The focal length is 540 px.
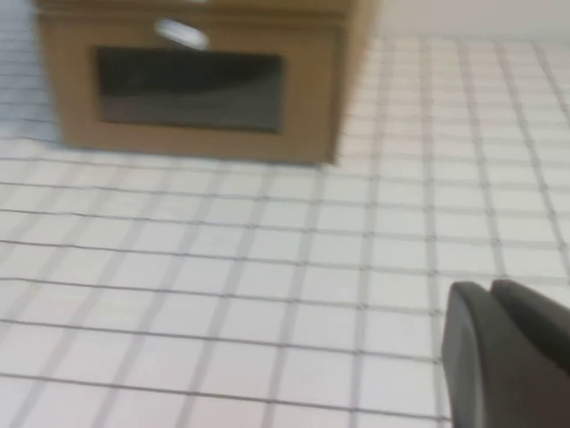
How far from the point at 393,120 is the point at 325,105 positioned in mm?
136

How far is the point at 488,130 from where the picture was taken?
552 millimetres

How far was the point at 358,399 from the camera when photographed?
1.033 ft

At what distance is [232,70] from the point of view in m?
0.47

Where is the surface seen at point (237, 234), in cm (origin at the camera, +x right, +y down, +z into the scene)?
(-3.3, 1.2, 44.0)

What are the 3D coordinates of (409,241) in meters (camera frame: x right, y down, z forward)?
(0.103, 0.017, 0.423)

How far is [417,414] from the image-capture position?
12.06 inches

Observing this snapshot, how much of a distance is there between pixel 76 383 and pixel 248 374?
0.11 m

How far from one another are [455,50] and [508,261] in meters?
0.42

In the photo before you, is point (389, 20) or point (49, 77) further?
point (389, 20)

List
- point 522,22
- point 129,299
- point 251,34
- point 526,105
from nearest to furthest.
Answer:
point 129,299
point 251,34
point 526,105
point 522,22

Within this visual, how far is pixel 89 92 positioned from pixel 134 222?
14.8 cm

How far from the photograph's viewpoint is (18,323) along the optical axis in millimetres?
374

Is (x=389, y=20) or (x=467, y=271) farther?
(x=389, y=20)

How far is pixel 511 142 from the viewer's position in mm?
531

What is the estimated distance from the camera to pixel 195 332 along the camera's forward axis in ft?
1.18

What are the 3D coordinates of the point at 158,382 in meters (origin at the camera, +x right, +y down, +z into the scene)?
(-0.073, 0.100, 0.330)

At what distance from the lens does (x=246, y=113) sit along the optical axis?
49.5 cm

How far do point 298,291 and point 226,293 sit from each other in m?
0.05

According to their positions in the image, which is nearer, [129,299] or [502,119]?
[129,299]

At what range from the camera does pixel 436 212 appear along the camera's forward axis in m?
0.45

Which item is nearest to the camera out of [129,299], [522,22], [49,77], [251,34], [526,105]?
[129,299]

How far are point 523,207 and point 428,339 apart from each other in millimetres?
172
